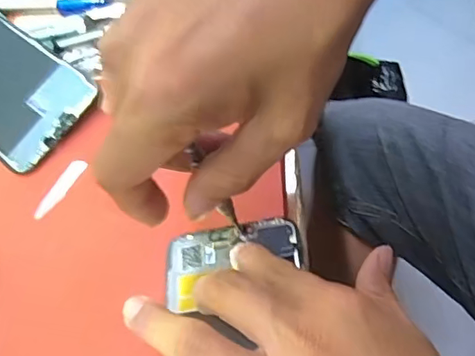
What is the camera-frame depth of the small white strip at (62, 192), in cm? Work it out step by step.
Opposite edges: (82, 160), (36, 220)
Physical size across the view ≈ 4.6 cm
Size in pixels = √((82 − 36)² + (220 − 160)²) = 76 px
Focal length ≈ 500 px
Depth = focal length × physical size / size in pixels = 500 × 4.6 / 76 = 30.3 cm
